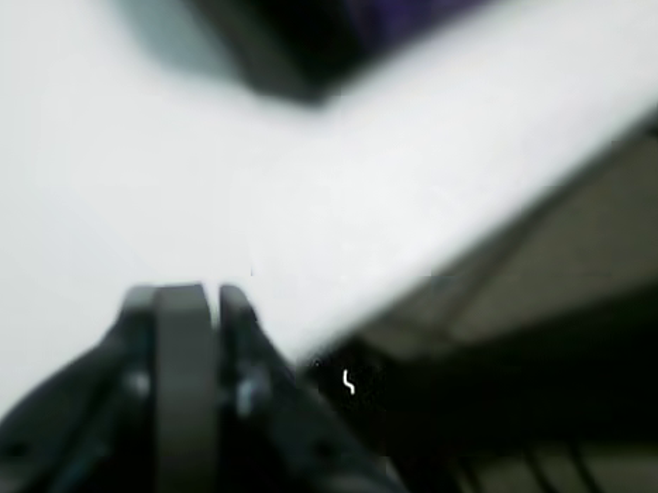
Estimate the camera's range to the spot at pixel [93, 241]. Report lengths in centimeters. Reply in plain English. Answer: Along the camera's viewing axis, the spot at pixel [93, 241] is 18.0 cm out.
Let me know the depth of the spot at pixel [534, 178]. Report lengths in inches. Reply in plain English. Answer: The spot at pixel [534, 178] is at a depth of 8.2 in.
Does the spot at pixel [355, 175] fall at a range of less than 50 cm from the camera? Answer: Yep
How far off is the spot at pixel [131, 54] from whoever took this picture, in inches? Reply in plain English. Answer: From the lens, the spot at pixel [131, 54] is about 7.6 in away.
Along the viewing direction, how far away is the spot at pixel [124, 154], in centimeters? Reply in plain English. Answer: The distance from the camera to the spot at pixel [124, 154] is 18.6 cm.
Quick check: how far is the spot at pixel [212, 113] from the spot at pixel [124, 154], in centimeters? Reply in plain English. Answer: The direct distance between the spot at pixel [212, 113] and the spot at pixel [124, 154] works out to 2.4 cm.
